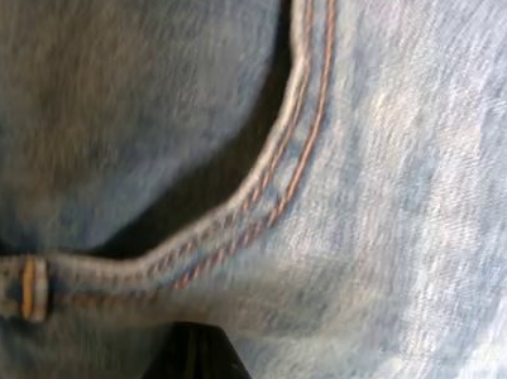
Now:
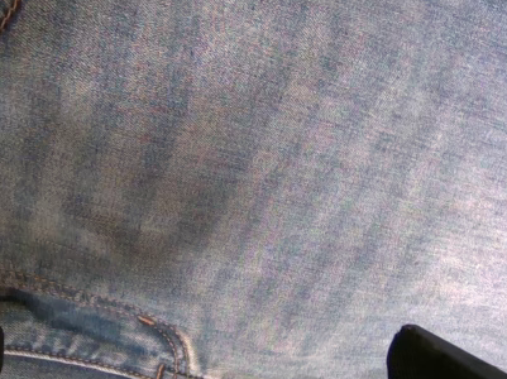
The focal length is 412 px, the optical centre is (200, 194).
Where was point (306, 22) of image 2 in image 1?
out of view
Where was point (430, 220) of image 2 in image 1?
out of view
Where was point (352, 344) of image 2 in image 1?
out of view
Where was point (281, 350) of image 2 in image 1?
out of view
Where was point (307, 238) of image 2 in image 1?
out of view
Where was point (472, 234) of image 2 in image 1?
out of view
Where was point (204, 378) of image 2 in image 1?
out of view
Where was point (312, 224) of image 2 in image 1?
out of view
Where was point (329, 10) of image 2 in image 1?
out of view
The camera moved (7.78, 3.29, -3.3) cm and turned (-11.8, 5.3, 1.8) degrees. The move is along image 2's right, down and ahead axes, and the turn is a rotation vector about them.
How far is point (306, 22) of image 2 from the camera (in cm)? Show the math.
Match in image 1: out of view, so can't triangulate
Depth ≈ 14.9 cm
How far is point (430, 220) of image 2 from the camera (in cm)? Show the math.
Match in image 1: out of view, so can't triangulate
Depth ≈ 19.0 cm
